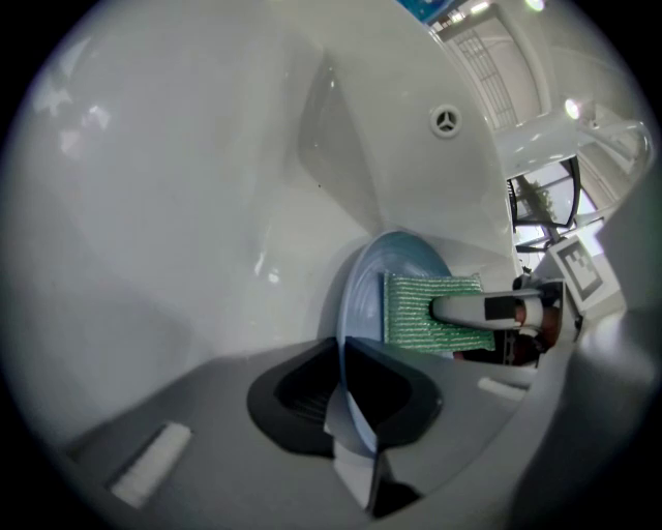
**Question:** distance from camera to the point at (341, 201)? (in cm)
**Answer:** About 13.6cm.

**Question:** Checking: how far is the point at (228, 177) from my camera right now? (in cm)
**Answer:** Depth: 7.1cm.

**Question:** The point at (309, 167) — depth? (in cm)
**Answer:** 11.0cm or so.

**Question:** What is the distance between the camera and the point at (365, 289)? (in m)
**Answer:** It's roughly 0.139m from the lens.

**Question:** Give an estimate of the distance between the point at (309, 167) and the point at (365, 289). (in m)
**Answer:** 0.114m

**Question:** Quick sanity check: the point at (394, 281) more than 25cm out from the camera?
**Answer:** No.

